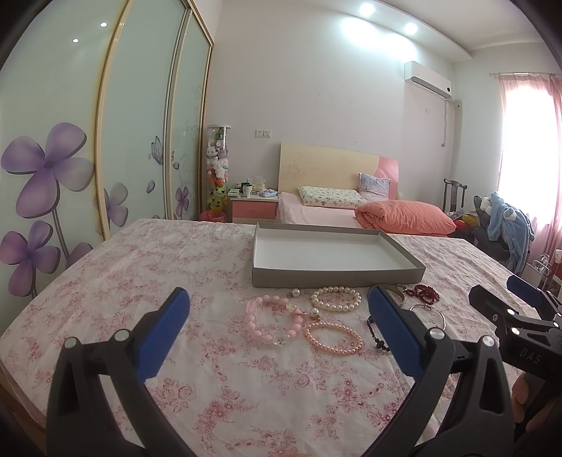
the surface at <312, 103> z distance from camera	2.122 m
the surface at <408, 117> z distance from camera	2.207 m
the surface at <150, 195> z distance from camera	1.260 m
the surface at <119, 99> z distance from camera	0.702 m
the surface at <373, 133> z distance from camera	2.273 m
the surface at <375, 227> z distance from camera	1.432 m
